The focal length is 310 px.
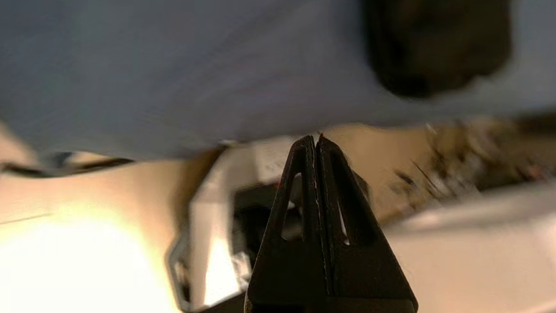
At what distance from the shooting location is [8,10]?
280 millimetres

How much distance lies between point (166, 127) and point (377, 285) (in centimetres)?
33.1

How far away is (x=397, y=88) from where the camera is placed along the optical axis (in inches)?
18.53

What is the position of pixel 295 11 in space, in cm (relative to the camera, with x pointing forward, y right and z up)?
(39.7, 2.3, 18.5)

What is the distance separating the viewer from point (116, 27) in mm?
308

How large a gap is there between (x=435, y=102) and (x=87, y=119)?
50.1 centimetres

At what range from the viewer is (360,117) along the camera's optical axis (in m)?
0.493

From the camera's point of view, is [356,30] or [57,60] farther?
[356,30]

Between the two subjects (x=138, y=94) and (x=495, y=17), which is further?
(x=495, y=17)

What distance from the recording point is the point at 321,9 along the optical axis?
1.357ft

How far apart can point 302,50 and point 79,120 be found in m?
0.270

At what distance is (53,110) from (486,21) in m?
0.581

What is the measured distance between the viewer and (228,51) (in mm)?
360

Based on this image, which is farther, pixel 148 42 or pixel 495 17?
pixel 495 17

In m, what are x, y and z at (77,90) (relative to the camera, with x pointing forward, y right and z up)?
(0.312, -0.198, 0.065)

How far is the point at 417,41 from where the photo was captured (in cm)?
44.4

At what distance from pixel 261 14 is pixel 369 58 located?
176 mm

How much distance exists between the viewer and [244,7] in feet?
1.201

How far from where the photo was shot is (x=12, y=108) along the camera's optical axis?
330 millimetres

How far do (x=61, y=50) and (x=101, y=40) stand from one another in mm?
36

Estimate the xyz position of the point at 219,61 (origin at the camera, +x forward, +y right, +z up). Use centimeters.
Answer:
(35.6, -6.6, 10.7)
